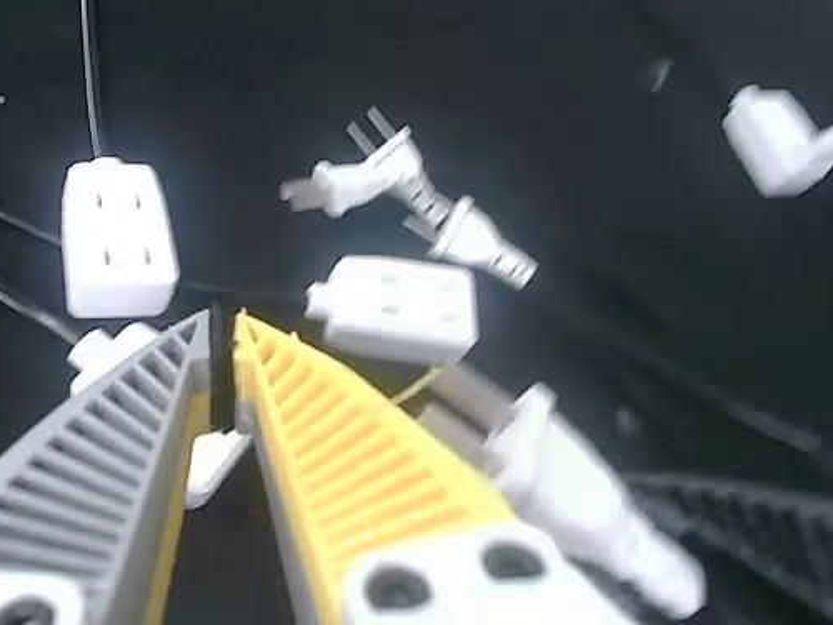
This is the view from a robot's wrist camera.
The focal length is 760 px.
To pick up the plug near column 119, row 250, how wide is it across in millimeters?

~32mm

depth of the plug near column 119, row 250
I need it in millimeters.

~223mm

